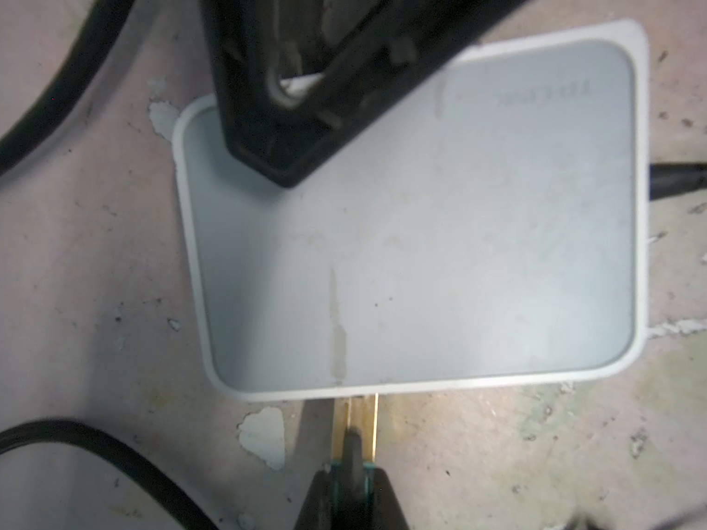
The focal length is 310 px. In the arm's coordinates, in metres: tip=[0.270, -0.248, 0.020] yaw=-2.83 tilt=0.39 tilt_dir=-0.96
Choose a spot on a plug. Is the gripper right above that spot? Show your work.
Plug: at (354, 416)
Spot straight below the gripper: (345, 482)
Error right in the picture ~ 0.003 m
Error up in the picture ~ 0.020 m
Picture right, in the arm's axes = (cos(yaw), sin(yaw)) = (cos(-2.83), sin(-2.83)) = (-0.952, -0.307)
Picture up, in the arm's axes = (-sin(yaw), cos(yaw)) = (0.307, -0.952)
Move = error right * picture right + error up * picture up = 0.003 * (-0.952, -0.307) + 0.020 * (0.307, -0.952) = (0.003, -0.020) m
New position = tip + move = (0.270, -0.248) + (0.003, -0.020) = (0.273, -0.268) m
Length of the move = sqrt(0.003**2 + (-0.020)**2) = 0.02022 m
Lined up (within 0.02 m)? 0.02022 >= 0.02, so no
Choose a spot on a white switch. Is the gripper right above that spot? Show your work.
White switch: at (420, 215)
Spot straight below the gripper: (345, 482)
Error right in the picture ~ 0.021 m
Error up in the picture ~ 0.072 m
Picture right, in the arm's axes = (cos(yaw), sin(yaw)) = (cos(-2.83), sin(-2.83)) = (-0.952, -0.307)
Picture up, in the arm's axes = (-sin(yaw), cos(yaw)) = (0.307, -0.952)
Move = error right * picture right + error up * picture up = 0.021 * (-0.952, -0.307) + 0.072 * (0.307, -0.952) = (0.002, -0.075) m
New position = tip + move = (0.270, -0.248) + (0.002, -0.075) = (0.272, -0.323) m
Length of the move = sqrt(0.002**2 + (-0.075)**2) = 0.075 m
Lined up (within 0.02 m)? 0.075 >= 0.02, so no
